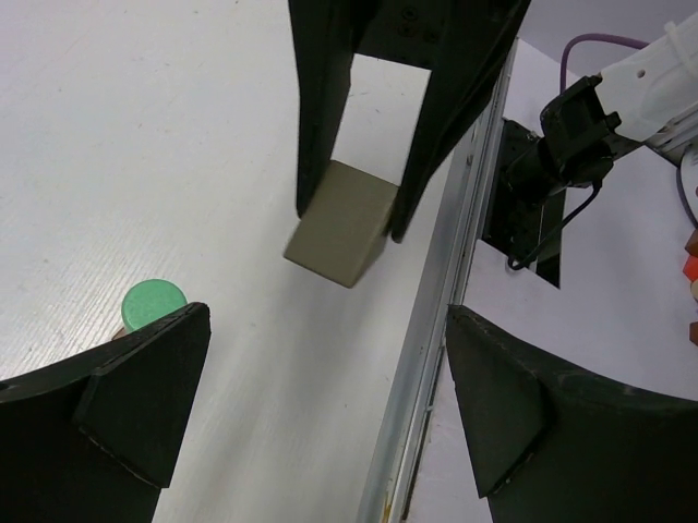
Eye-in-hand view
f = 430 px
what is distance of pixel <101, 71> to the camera 38.2 cm
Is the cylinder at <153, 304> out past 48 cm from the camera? no
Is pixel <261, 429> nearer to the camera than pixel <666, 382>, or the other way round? pixel <261, 429>
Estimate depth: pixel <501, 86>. 59.0 cm
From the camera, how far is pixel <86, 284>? 31.6 cm
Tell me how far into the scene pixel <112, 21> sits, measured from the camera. 40.5 cm
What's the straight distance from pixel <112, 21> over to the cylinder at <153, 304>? 34.8 cm
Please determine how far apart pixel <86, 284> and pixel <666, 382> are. 63.3 cm
